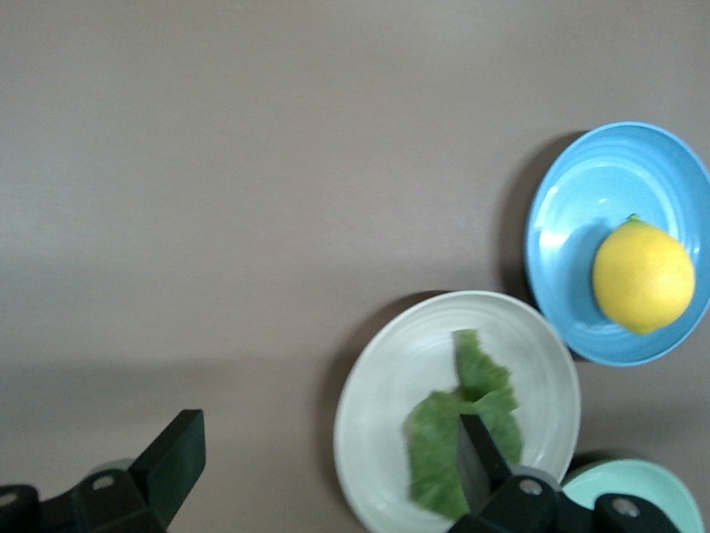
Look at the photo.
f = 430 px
- Along the viewing direction, how far away is the yellow lemon located at (643, 275)?
- ~31.1 cm.
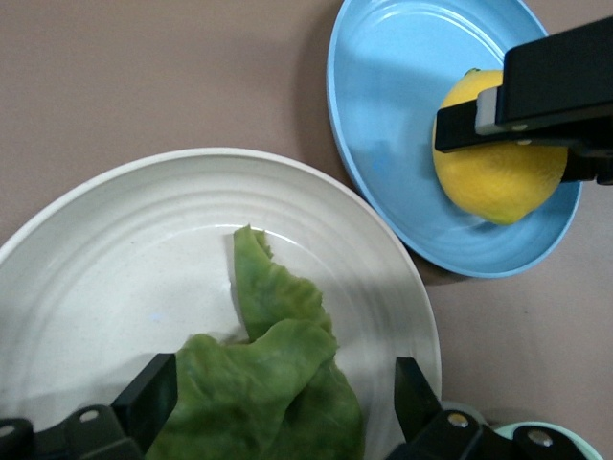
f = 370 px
- Along the viewing direction, how far away is pixel (108, 214)?
- ~14.3 cm.
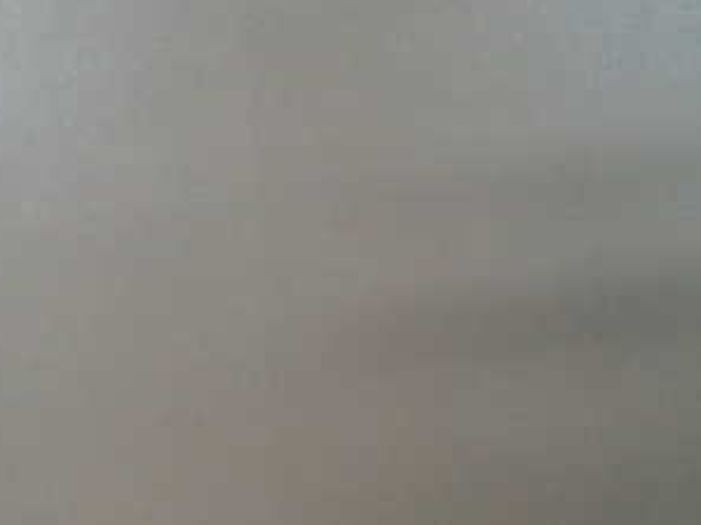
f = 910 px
- Along the viewing direction, how far away is pixel (366, 202)?
- ~58.9 cm.
